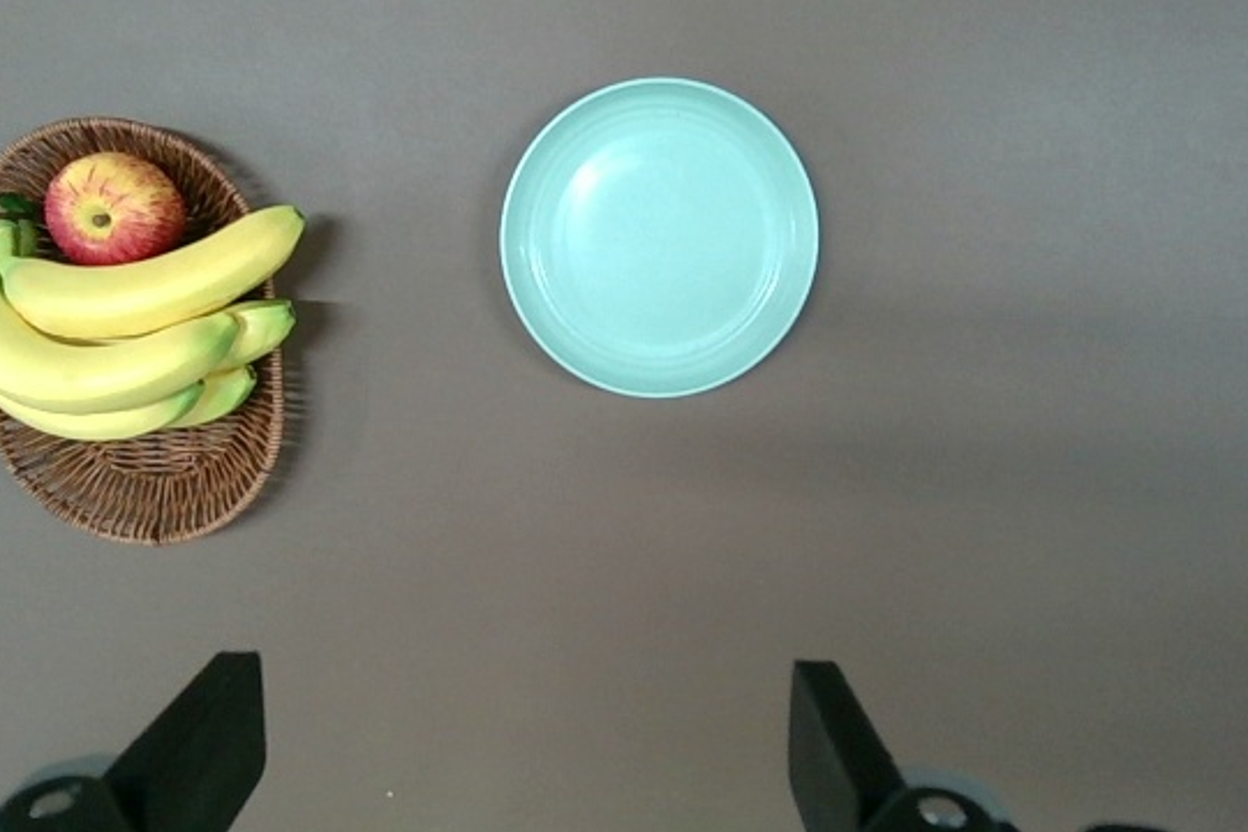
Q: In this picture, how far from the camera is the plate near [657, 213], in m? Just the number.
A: 0.578
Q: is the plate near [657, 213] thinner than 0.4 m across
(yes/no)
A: Yes
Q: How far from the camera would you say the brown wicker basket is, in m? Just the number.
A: 0.618
